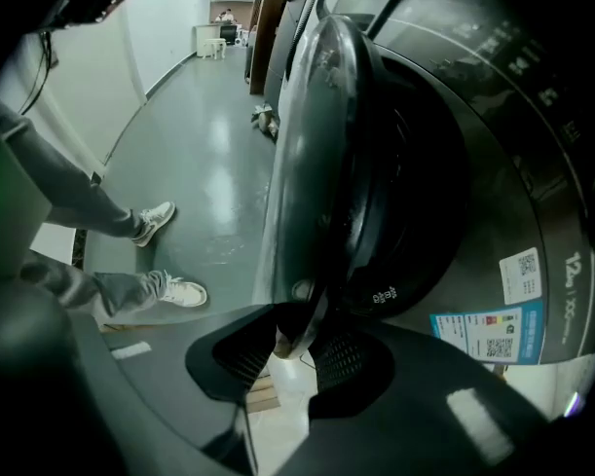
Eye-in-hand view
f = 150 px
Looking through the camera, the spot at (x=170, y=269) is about 542 mm away.
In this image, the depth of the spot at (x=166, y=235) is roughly 578 mm.
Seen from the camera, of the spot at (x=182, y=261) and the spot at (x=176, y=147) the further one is the spot at (x=176, y=147).
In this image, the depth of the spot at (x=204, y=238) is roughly 629 mm.
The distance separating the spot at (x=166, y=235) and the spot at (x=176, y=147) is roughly 642 mm.
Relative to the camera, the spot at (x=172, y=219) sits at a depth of 609 mm.
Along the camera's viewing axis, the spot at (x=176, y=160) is 704 mm out.
